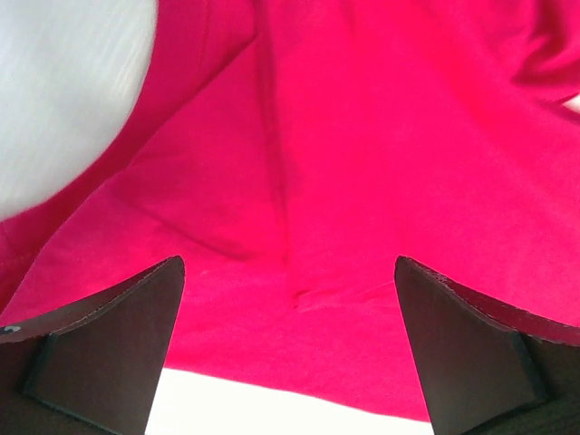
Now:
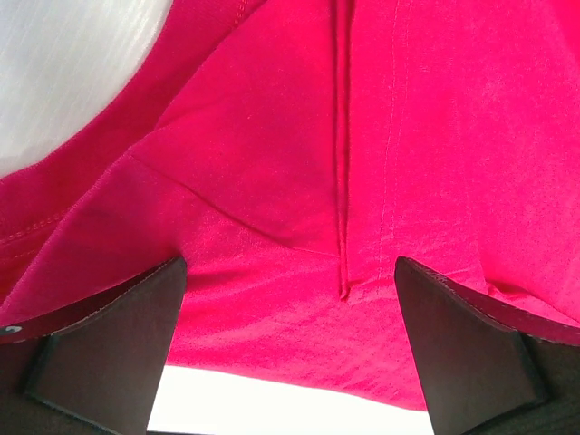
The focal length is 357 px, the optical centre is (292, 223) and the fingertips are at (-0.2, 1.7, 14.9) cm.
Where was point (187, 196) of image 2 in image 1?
[154, 223]
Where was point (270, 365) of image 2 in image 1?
[237, 367]
